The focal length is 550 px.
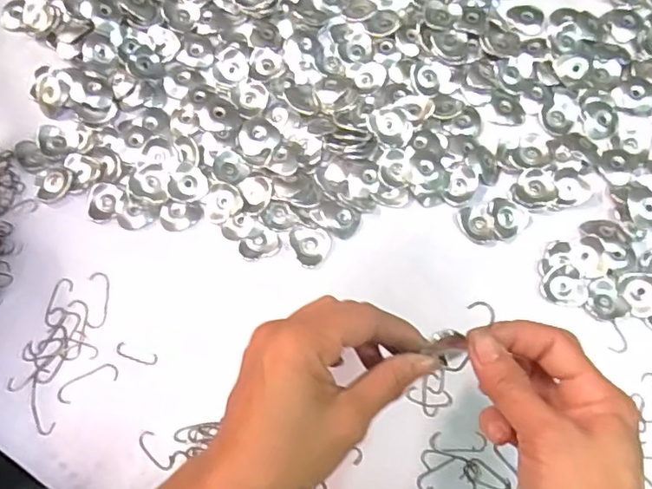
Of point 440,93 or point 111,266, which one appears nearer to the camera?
point 111,266

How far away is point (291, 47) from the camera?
540 mm

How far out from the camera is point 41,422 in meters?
0.417

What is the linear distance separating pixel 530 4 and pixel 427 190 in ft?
0.790

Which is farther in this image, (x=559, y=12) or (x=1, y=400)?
(x=559, y=12)

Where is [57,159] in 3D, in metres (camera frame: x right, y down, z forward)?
(-0.242, -0.077, 0.489)

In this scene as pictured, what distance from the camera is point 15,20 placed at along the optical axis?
21.72 inches

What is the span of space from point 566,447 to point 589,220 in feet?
1.047

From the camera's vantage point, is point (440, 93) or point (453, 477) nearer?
point (453, 477)

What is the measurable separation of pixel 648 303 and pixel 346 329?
336 millimetres

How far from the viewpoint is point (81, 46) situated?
0.518 metres

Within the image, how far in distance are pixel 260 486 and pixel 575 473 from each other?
128 mm

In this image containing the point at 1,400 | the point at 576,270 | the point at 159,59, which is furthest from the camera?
the point at 159,59

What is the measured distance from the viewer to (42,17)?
1.738ft

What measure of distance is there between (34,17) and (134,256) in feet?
0.887

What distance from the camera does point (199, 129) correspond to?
0.503 m

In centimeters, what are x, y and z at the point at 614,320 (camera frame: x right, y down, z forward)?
(24.1, 6.4, 46.8)

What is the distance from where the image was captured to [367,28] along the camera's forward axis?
0.552 metres

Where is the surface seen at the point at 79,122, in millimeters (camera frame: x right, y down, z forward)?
(-227, -112, 499)

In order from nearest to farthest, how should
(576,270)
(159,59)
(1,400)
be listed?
(1,400)
(576,270)
(159,59)

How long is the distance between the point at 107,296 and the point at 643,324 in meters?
0.446

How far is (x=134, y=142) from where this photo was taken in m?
0.486

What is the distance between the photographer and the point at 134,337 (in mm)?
445
